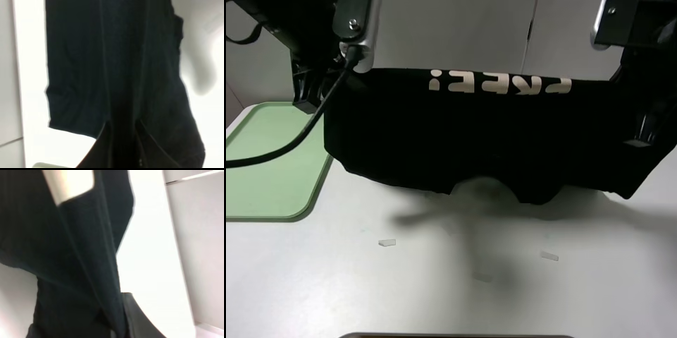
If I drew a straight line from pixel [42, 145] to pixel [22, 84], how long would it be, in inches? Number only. 5.6
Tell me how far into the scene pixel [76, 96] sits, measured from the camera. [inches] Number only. 16.2
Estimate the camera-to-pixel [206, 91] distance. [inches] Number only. 12.8
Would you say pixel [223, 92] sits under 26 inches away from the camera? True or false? True.
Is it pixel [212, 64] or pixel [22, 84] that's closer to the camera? pixel [212, 64]
